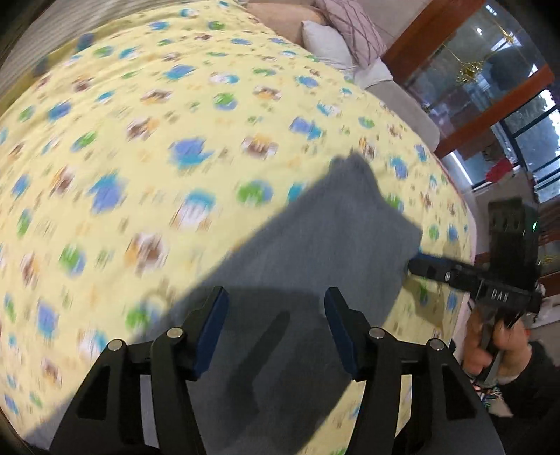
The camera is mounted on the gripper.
- Depth-wise, point x=257, y=64 or point x=252, y=371: which comes first?
- point x=252, y=371
- quick check: point x=137, y=115 or point x=388, y=183 closer to cam?
- point x=137, y=115
- Determine whether point x=215, y=231 is positioned farther from the camera than point x=227, y=84.
- no
- Quick one: depth of point x=407, y=264? No need to be exact.
- 19 centimeters
- Please compute the straight-line distance between point x=215, y=231 and point x=252, y=371. No need to be exact.
- 11 centimeters
